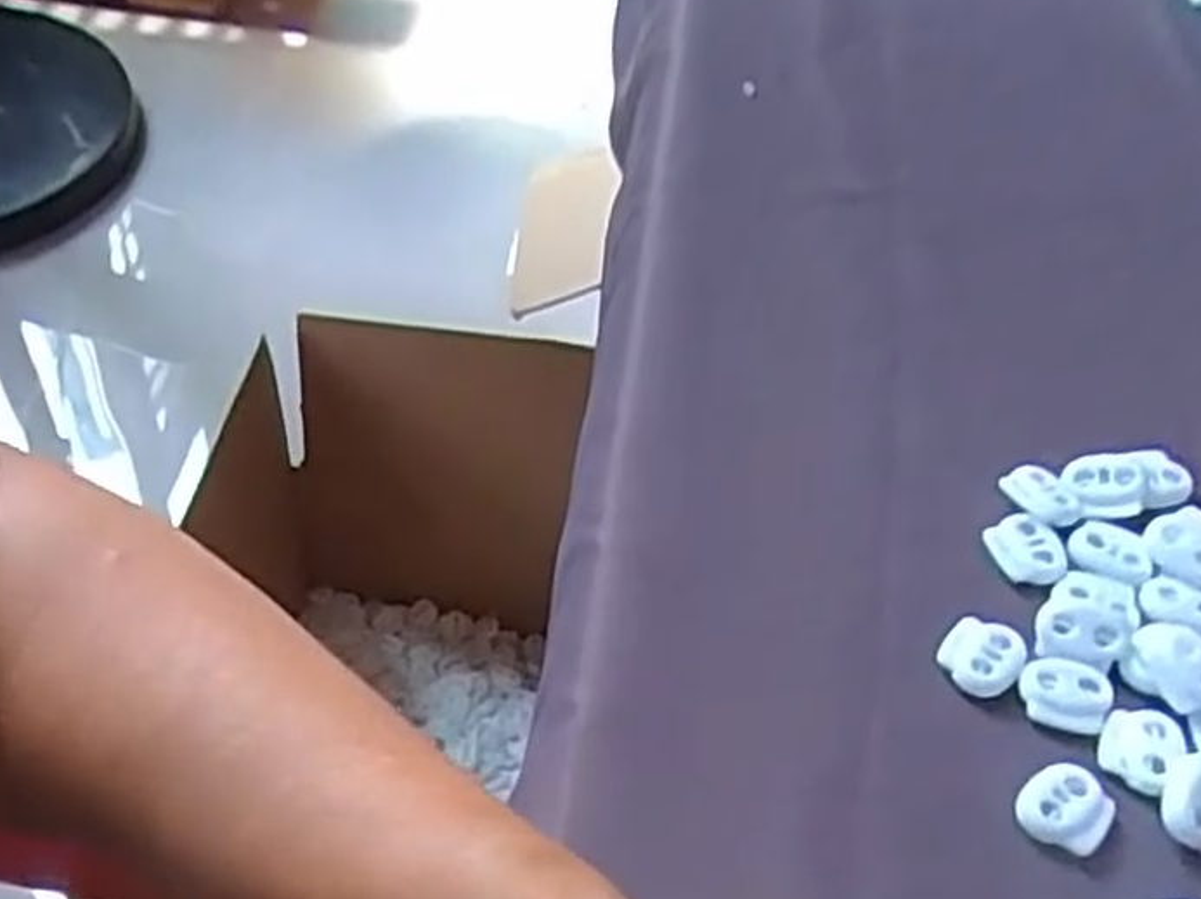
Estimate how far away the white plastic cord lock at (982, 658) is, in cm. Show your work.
Endpoints: (935, 658), (1028, 658)
Actual span ≈ 2.4 cm
Span in pixels = 1028 - 935 = 93 px
Focal length ≈ 1230 px
Distance = focal length · actual span / span in pixels = 1230 · 2.4 / 93 = 31.7 cm
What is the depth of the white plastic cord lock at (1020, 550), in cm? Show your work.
Endpoints: (1006, 516), (1049, 586)
Actual span ≈ 2.3 cm
Span in pixels = √((1049 - 1006)² + (586 - 516)²) = 82 px
Distance = focal length · actual span / span in pixels = 1230 · 2.3 / 82 = 34.5 cm
